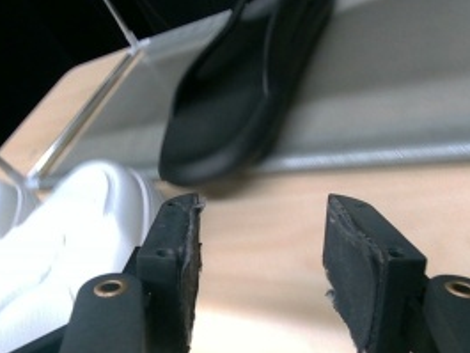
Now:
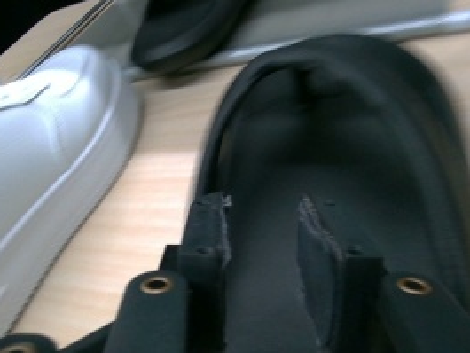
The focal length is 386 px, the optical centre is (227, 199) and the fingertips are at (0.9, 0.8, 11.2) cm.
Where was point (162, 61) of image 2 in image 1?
[199, 181]
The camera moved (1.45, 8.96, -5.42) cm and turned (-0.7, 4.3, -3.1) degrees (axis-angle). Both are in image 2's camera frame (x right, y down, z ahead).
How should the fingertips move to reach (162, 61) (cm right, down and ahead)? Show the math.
In image 1: (199, 181)
Lens distortion: small
Corrected for the turn = (199, 181) rotated by (0.7, -4.3, 3.1) degrees = (171, 174)
Parallax in y = 174 - 61 = 113 px
Pixels from centre = 174 - 199 = -25 px
Depth = (focal length * move down - pixels from centre * move ahead) / parallax = (386 * 8.96 - (-25) * (-5.42)) / 113 = (3458.56 - 135.5) / 113 = 3323.06 / 113 = 29.4 cm
Right of the camera = (x - centre x) * depth / focal length = (162 - 227) * 29.4 / 386 = -5.0 cm
Down from the camera = (y - centre y) * depth / focal length = (61 - 199) * 29.4 / 386 = -10.5 cm
Offset = (right, down, depth) - fingertips = (-5.0, -10.5, 29.4) - (0.9, 0.8, 11.2) = (-5.9, -11.3, 18.2) cm
Would the fingertips close on that exact spot? no
